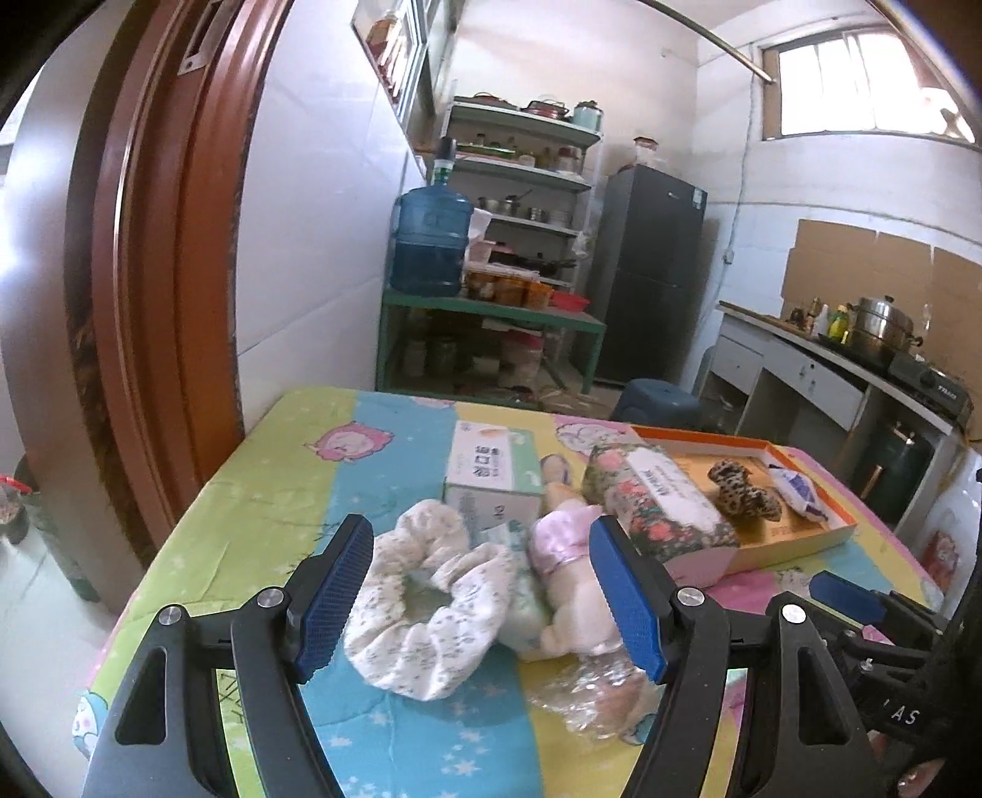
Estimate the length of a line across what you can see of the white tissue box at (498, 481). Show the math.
Actual size ≈ 6.4 cm
Edges: (446, 474), (542, 487)
Size in the image = √((542 − 446)² + (487 − 474)²) = 97 px
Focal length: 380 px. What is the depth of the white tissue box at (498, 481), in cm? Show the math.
Distance from the camera = focal length × actual size ÷ size in the image = 380 × 6.4 ÷ 97 = 25.1 cm
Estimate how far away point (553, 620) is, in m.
0.179
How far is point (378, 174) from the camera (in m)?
0.784
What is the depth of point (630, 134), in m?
2.136
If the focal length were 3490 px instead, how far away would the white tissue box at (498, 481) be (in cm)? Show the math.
Distance from the camera = focal length × actual size ÷ size in the image = 3490 × 6.4 ÷ 97 = 230.3 cm
